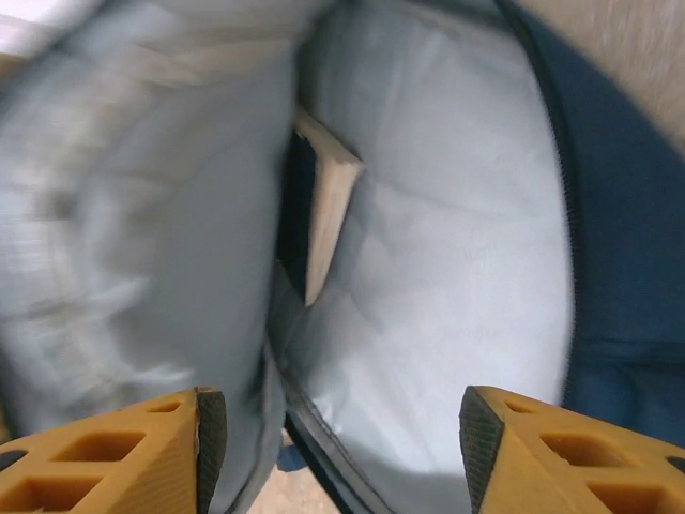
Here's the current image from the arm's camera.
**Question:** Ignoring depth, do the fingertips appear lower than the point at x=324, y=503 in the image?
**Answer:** no

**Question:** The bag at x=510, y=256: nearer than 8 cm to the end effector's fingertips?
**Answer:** no

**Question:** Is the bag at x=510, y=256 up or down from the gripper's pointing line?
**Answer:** down

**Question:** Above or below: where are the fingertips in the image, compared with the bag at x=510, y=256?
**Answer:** below

